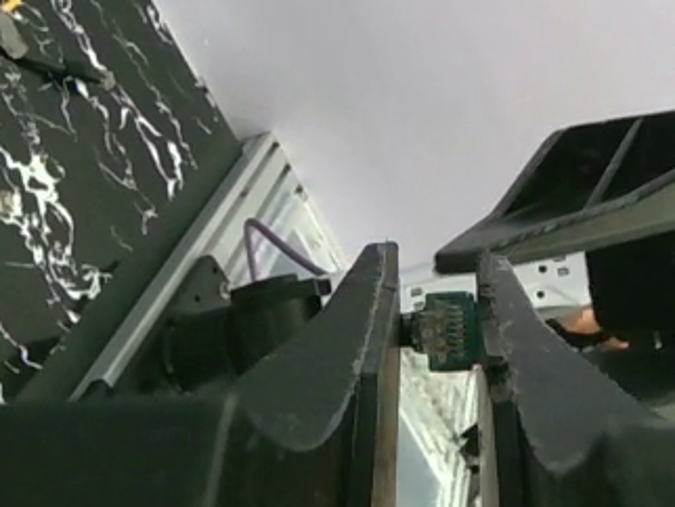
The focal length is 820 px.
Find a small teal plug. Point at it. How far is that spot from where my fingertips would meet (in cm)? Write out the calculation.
Where the fingertips would meet: pixel (441, 264), depth ≈ 14.9 cm
Small teal plug: pixel (449, 332), depth ≈ 14.2 cm
Forward = object depth − fingertip depth = 14.2 − 14.9 = -0.7 cm
Right of the fingertips ≈ 0.2 cm
Down from the fingertips ≈ 1.1 cm
Distance = √(forward² + right² + down²) = √((-0.7)² + 0.2² + 1.1²) = 1.3 cm
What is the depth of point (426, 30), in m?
0.82
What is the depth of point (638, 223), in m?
0.17
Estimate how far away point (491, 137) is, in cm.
87.6
